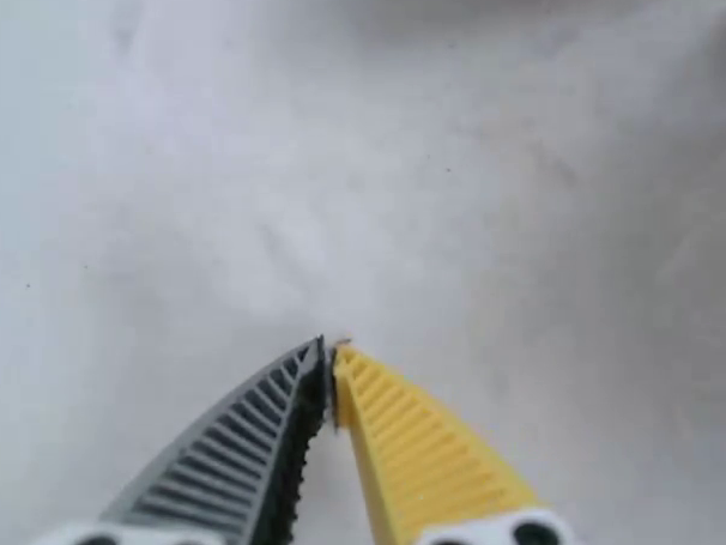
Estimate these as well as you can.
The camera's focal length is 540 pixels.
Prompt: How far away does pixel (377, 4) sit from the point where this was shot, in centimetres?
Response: 16.9 centimetres

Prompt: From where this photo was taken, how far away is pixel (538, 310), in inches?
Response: 5.7 inches

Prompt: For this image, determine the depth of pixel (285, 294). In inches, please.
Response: 6.5 inches

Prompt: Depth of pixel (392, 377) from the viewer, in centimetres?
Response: 11.8 centimetres

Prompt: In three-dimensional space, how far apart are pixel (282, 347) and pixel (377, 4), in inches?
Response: 4.3 inches

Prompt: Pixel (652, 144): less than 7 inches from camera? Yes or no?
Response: Yes

